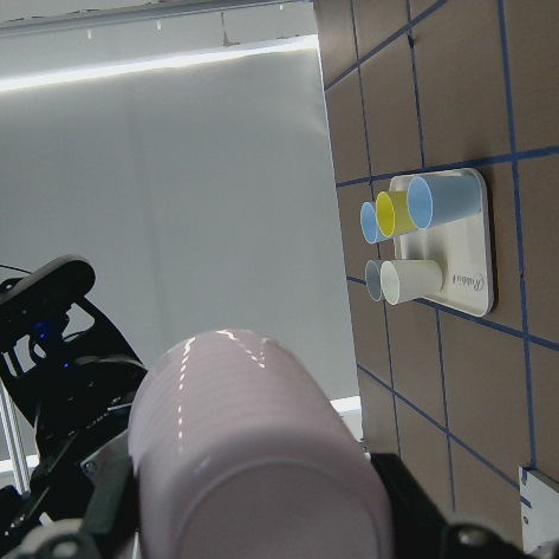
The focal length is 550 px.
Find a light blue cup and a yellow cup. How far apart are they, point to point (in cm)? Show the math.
Light blue cup: pixel (441, 200), depth ≈ 75.6 cm
Yellow cup: pixel (391, 206), depth ≈ 89.2 cm
Gap in the image plane ≈ 2.6 cm
Depth gap = 89.2 - 75.6 = 13.6 cm
Total distance = √(gap in the image plane² + depth gap²) = √(2.6² + 13.6²) = 13.8 cm
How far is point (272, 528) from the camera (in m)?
0.114
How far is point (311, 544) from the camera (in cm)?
11.5
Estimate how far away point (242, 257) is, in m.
2.221
